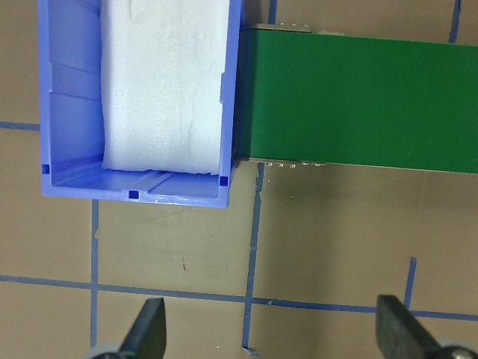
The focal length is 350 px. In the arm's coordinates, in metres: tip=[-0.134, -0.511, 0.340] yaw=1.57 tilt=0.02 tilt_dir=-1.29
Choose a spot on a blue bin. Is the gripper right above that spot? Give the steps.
Blue bin: pixel (72, 132)
Spot straight below the gripper: (255, 191)
Offset right in the picture ≈ -0.213 m
Offset up in the picture ≈ 0.089 m
Picture right, in the arm's axes = (cos(yaw), sin(yaw)) = (cos(1.57), sin(1.57)) = (0.001, 1.000)
Picture up, in the arm's axes = (-sin(yaw), cos(yaw)) = (-1.000, 0.001)
Move = offset right × picture right + offset up × picture up = -0.213 × (0.001, 1.000) + 0.089 × (-1.000, 0.001) = (-0.089, -0.213) m
Goal = tip + move = (-0.134, -0.511) + (-0.089, -0.213) = (-0.223, -0.724) m
Length of the move = √((-0.089)² + (-0.213)²) = 0.231 m
Lined up (within 0.02 m)? 0.231 ≥ 0.02, so no
